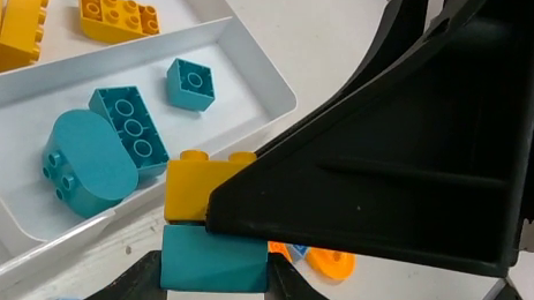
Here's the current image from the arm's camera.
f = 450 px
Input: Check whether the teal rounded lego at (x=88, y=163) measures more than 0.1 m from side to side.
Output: No
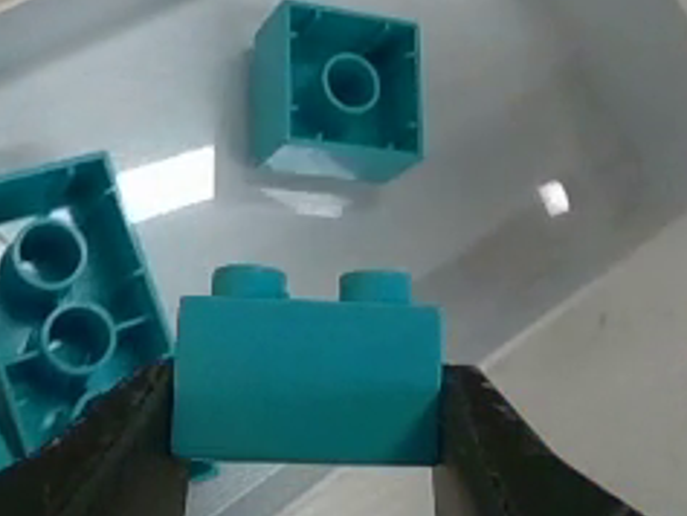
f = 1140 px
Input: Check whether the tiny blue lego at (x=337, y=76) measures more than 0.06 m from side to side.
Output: No
